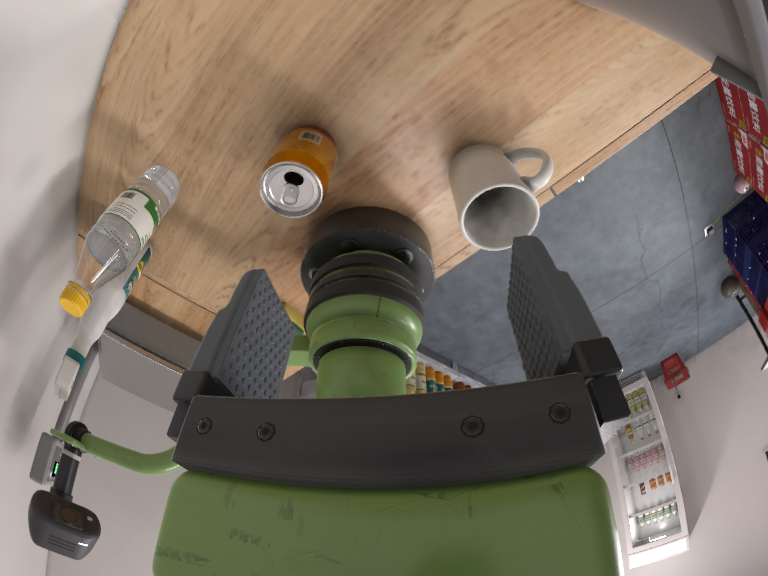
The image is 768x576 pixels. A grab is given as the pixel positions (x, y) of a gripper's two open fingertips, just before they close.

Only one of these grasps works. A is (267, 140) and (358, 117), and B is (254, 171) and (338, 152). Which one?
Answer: B

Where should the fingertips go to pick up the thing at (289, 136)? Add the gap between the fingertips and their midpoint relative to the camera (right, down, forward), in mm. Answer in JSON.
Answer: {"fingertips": [[258, 155], [338, 190]], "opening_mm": 86, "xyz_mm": [-83, -111, 300]}

